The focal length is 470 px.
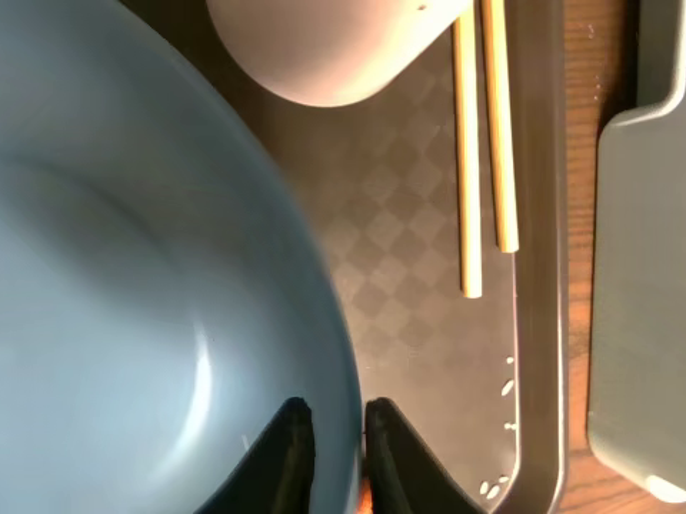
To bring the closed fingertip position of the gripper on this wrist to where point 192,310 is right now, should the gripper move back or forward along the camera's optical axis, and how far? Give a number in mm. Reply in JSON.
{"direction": "forward", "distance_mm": 46}

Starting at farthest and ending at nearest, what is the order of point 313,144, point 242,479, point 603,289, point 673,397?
1. point 603,289
2. point 673,397
3. point 313,144
4. point 242,479

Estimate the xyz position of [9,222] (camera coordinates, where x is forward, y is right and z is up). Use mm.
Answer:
(131, -97, 10)

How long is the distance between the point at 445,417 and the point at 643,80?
16.1 centimetres

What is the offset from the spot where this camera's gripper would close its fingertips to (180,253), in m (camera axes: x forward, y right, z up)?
(0.042, -0.045, 0.035)

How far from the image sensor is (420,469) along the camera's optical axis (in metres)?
0.066

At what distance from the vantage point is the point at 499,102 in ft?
0.575

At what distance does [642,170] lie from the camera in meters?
0.186

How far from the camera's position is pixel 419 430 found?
0.199 meters

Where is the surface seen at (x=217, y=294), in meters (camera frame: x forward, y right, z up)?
(0.137, -0.037, -0.011)

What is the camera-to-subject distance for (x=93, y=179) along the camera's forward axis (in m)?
0.132

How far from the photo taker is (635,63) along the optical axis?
197 millimetres

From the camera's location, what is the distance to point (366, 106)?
16.6cm

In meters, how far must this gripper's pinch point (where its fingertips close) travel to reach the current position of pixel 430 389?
0.111

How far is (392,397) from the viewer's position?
0.629 ft

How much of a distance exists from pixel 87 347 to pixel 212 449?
0.162ft

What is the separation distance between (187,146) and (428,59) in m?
0.095

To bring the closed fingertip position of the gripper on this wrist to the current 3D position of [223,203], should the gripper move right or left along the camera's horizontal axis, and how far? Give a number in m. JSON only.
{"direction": "left", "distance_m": 0.030}

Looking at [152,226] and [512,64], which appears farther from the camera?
[512,64]

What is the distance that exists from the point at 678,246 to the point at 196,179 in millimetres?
176

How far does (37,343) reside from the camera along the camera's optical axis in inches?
5.39

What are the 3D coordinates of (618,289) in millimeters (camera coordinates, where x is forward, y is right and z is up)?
(202, 119, -14)

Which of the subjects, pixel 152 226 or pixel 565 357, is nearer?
pixel 152 226

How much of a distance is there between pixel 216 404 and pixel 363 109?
0.112 meters

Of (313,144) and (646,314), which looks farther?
(646,314)

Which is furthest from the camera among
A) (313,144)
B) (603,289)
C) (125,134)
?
(603,289)
